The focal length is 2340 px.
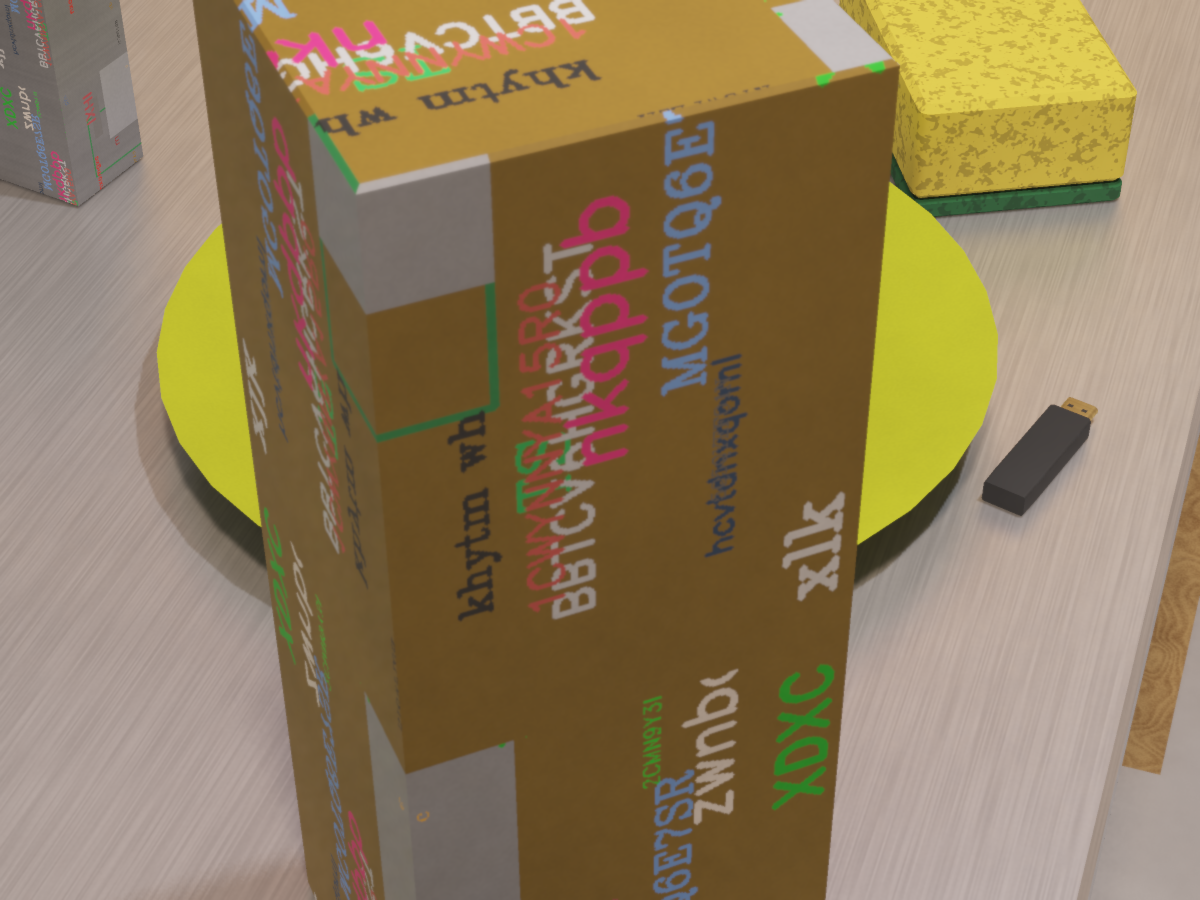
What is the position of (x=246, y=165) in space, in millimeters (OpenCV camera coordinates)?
(-50, -40, 331)

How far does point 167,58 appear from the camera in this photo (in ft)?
2.31

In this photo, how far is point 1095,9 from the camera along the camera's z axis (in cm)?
72.6

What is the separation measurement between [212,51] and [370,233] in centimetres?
6.8

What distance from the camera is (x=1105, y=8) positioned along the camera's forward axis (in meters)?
0.73

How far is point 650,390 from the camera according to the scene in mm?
313

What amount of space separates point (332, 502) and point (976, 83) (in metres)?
0.34

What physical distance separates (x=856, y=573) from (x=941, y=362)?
0.07 metres

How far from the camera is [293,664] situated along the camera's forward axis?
40.8cm

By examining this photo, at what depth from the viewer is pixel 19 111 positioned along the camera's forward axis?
24.93 inches

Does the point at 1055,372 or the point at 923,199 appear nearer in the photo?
the point at 1055,372

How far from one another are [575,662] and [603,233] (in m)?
0.07

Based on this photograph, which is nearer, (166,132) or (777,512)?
(777,512)

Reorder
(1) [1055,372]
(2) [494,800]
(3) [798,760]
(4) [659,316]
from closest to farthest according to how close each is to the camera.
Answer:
(4) [659,316]
(2) [494,800]
(3) [798,760]
(1) [1055,372]

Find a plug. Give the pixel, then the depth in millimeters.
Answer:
(1039, 456), 552 millimeters

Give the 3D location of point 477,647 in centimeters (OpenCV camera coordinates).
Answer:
(-1.7, 2.8, 33.0)

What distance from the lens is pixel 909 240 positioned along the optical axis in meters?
0.60

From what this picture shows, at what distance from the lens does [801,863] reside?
0.39m
